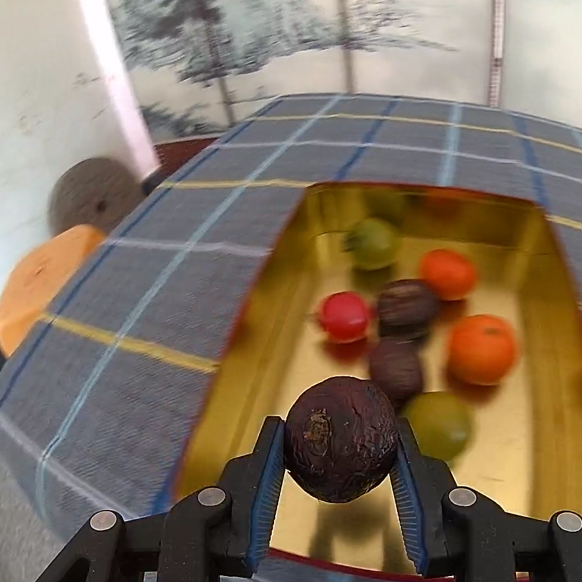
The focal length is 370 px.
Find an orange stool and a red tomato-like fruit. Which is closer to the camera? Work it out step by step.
Orange stool: pixel (47, 269), depth: about 62.2 cm
Red tomato-like fruit: pixel (344, 314), depth: about 20.3 cm
Compare the depths: 20.3 < 62.2
Closer to the camera: red tomato-like fruit
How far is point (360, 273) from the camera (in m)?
0.26
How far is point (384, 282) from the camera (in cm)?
25.1
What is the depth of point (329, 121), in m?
0.47
